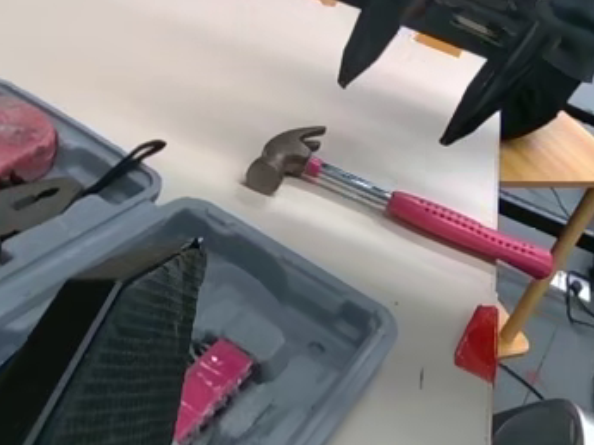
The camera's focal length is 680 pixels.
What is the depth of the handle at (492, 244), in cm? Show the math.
True size ≈ 10.5 cm
Edge pixels: (389, 200), (552, 270)
Size in pixels = sqrt((552 - 389)^2 + (270 - 200)^2) = 177 px
Distance = focal length * true size / size in pixels = 680 * 10.5 / 177 = 40.3 cm
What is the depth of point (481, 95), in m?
0.342
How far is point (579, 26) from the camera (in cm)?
93.1
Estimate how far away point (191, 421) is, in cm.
22.2
